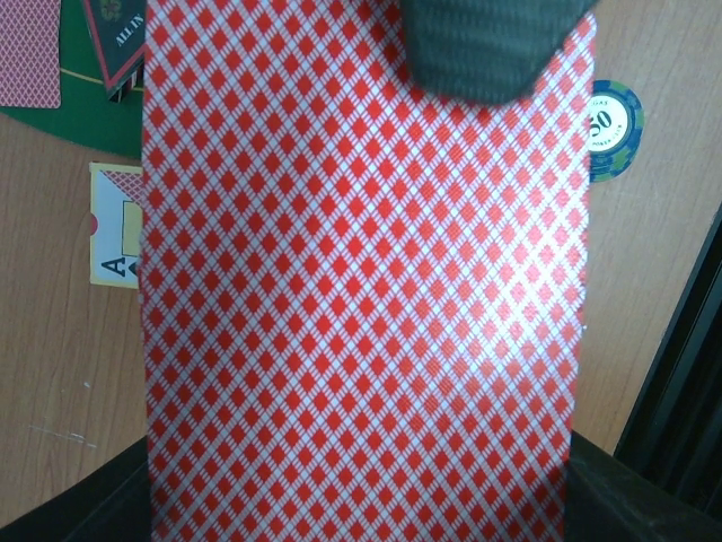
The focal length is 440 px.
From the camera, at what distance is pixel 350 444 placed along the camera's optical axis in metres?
0.065

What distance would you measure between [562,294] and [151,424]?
6.3 centimetres

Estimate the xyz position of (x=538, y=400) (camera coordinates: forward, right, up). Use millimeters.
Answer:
(65, 27, -19)

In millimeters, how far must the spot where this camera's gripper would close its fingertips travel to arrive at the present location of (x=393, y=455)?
31

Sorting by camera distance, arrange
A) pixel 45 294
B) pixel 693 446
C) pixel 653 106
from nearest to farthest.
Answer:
1. pixel 653 106
2. pixel 693 446
3. pixel 45 294

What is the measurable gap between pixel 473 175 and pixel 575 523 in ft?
0.175

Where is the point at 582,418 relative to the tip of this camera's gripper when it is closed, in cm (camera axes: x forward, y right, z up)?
(14.8, 12.5, -4.6)

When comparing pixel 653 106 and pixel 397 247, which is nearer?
pixel 397 247

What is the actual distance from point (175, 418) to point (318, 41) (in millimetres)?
58

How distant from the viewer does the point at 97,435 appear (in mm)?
274

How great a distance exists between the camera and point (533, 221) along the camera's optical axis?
63mm

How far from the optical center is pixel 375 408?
6.4 centimetres

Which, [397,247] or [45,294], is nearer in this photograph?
[397,247]

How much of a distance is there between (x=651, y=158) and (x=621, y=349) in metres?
0.101

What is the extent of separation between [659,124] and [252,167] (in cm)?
23.6

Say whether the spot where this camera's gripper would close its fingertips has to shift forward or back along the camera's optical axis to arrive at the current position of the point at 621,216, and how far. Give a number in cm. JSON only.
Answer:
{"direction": "forward", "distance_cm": 13.1}

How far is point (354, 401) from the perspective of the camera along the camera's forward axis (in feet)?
0.211

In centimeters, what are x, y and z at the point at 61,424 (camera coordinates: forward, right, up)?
(27.5, -18.6, -9.5)

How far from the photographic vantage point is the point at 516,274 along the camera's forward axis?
0.208 feet

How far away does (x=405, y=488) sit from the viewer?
0.218ft

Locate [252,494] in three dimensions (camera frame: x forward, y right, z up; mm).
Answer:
(66, -16, -33)

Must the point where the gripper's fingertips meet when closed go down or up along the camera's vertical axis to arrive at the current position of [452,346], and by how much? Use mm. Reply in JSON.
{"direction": "up", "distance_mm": 24}

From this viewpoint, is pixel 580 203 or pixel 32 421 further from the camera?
pixel 32 421

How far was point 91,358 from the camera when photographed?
267 mm

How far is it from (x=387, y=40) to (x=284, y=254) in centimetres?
3.3

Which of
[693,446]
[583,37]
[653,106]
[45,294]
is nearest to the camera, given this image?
[583,37]

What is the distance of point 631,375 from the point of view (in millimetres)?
239
